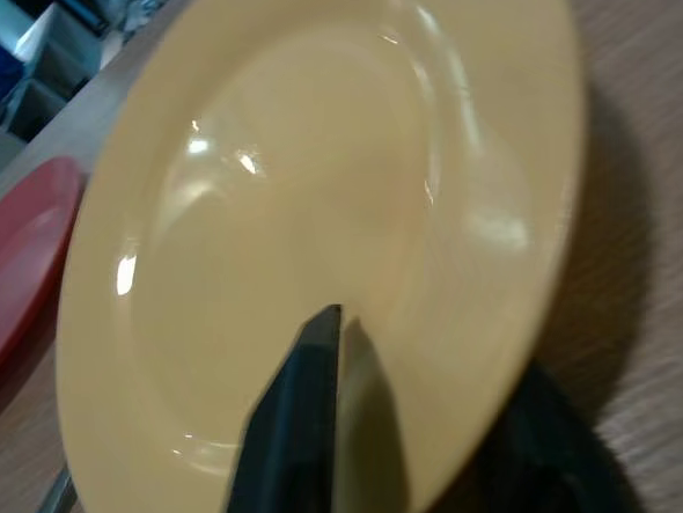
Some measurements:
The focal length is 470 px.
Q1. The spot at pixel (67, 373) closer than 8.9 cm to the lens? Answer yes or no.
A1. No.

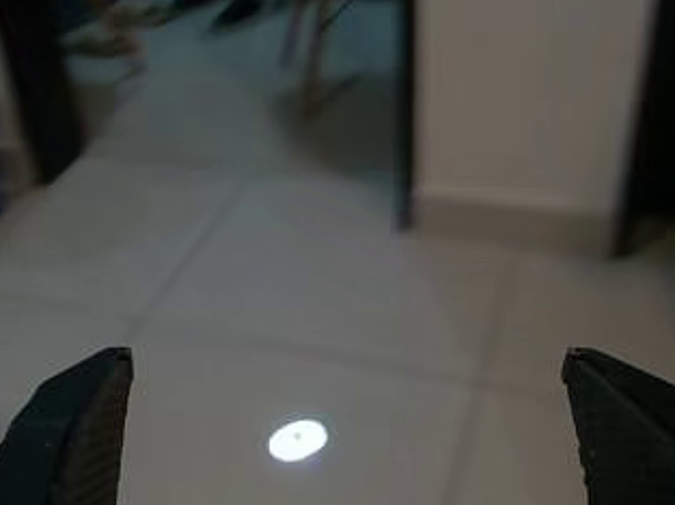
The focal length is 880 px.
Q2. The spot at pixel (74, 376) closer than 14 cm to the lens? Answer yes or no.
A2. Yes.

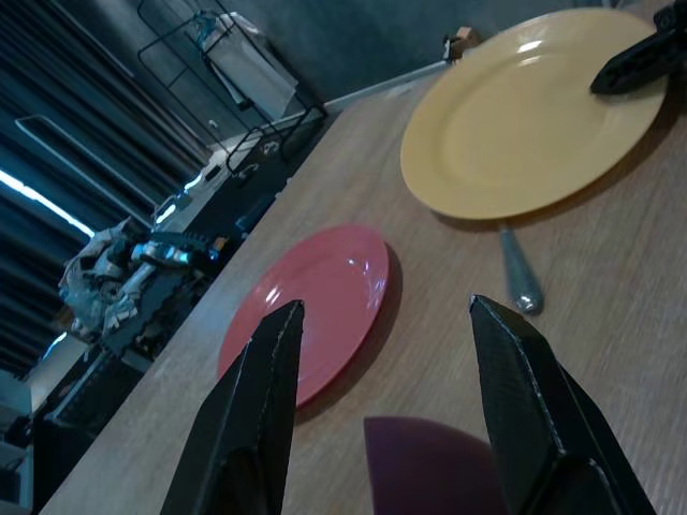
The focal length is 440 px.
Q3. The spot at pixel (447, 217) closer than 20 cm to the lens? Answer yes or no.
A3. No.

